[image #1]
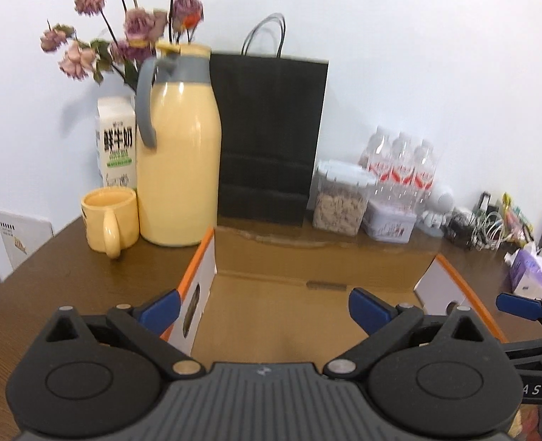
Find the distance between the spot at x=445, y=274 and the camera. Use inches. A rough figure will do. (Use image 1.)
12 in
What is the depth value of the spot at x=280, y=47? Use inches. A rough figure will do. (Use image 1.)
18 in
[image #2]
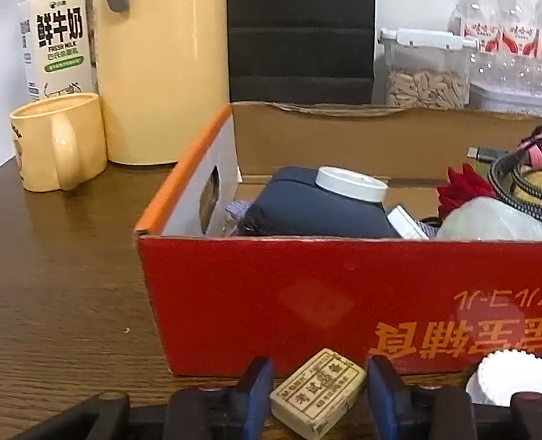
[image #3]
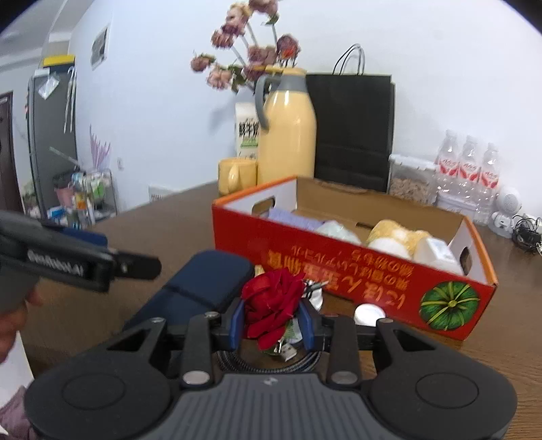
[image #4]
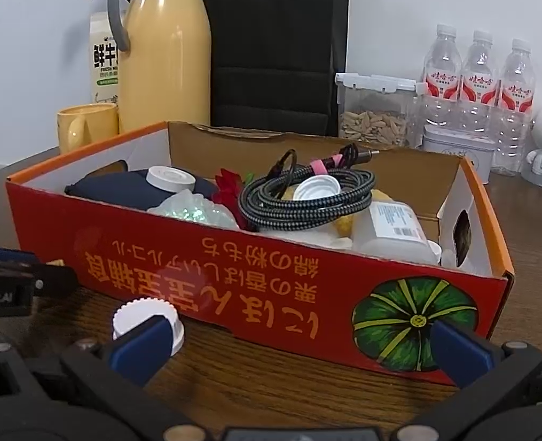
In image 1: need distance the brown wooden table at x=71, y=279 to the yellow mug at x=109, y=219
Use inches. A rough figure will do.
4 in
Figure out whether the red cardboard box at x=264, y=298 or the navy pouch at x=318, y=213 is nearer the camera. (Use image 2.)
the red cardboard box
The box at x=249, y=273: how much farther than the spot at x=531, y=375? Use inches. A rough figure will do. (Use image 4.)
5 in
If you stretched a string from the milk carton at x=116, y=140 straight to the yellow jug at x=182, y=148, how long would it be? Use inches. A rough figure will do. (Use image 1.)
7 in
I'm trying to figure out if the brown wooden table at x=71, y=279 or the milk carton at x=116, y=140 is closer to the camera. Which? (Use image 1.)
the brown wooden table
